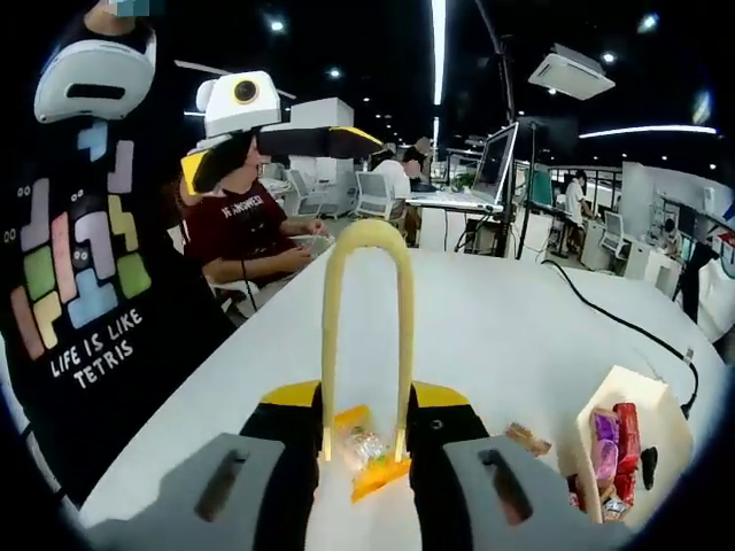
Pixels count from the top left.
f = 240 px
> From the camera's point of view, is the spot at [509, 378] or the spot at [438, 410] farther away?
the spot at [509, 378]
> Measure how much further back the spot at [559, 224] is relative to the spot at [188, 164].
around 119.9 in
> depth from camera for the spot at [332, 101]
around 153.3 in
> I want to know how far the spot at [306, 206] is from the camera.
around 118.0 in
